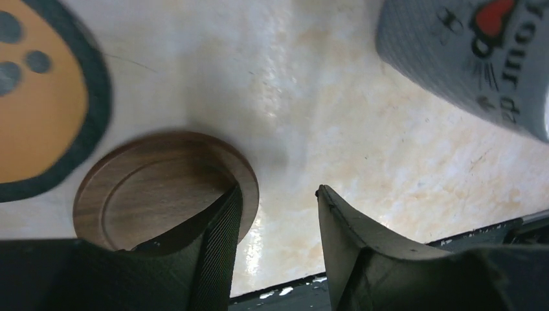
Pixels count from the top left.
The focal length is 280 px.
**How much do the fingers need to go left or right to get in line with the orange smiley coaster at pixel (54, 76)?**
8.2 cm to the left

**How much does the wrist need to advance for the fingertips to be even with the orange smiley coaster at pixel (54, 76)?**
about 0.6 cm

